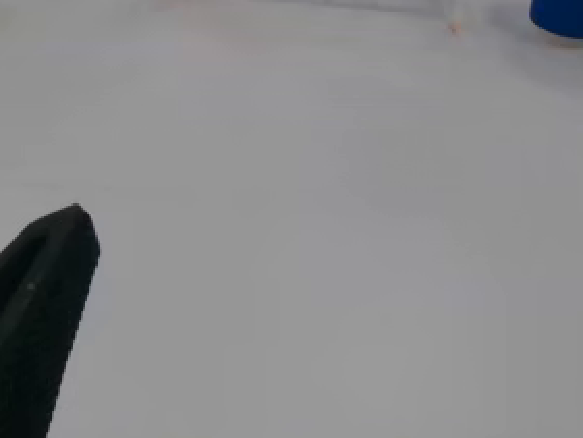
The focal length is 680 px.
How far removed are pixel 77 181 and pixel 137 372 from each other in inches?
4.95

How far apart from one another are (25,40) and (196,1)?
128mm

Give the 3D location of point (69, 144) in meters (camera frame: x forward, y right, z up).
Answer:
(0.370, -0.120, 0.040)

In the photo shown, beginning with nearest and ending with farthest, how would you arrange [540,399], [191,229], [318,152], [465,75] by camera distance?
[540,399], [191,229], [318,152], [465,75]

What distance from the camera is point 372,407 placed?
0.255m

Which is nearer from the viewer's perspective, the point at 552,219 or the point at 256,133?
the point at 552,219

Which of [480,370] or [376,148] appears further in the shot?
[376,148]

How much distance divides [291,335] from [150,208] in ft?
0.338

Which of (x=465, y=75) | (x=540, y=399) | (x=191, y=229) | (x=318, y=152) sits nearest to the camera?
(x=540, y=399)

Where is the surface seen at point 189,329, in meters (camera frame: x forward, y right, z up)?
(0.279, -0.042, -0.046)

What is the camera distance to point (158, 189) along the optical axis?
34.6 centimetres

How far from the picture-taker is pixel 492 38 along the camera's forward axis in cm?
50.3

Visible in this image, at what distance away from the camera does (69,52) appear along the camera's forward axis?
44.4 centimetres

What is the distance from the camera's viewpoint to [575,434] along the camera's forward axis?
0.825 feet

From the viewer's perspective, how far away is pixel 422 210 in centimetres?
34.7

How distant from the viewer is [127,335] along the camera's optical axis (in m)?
0.275

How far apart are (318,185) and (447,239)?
2.87 inches

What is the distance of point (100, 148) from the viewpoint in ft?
1.210

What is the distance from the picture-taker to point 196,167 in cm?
36.2

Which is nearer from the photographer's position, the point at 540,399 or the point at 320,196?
the point at 540,399

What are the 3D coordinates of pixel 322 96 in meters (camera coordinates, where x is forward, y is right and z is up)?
(0.424, 0.020, 0.075)

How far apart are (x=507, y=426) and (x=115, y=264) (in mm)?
180

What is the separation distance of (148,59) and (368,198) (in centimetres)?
18.6
